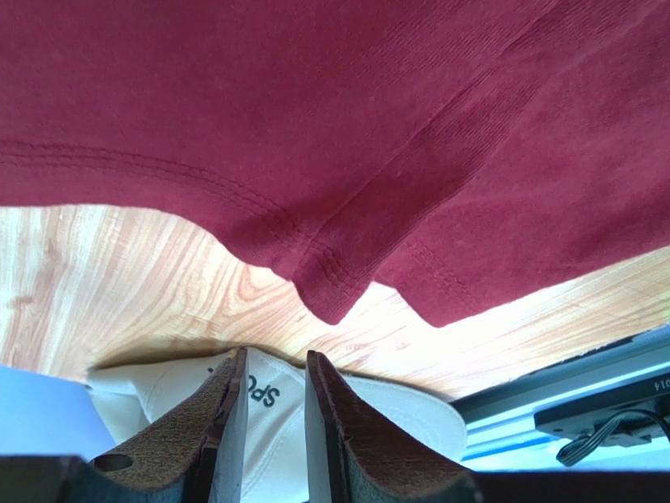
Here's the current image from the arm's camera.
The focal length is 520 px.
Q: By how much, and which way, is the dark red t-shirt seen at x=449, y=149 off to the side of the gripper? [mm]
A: right: 42 mm
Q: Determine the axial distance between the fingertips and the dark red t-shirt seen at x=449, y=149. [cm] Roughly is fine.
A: 3 cm
